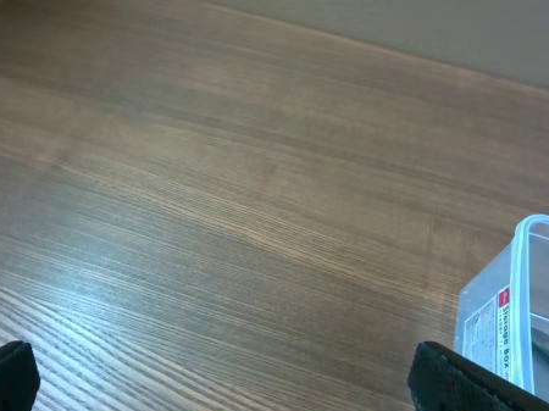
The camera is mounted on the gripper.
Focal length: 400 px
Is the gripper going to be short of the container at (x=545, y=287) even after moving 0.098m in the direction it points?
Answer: Yes
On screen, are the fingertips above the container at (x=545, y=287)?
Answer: No
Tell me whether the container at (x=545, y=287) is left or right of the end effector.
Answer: Right
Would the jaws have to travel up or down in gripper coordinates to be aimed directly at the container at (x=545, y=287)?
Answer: Down
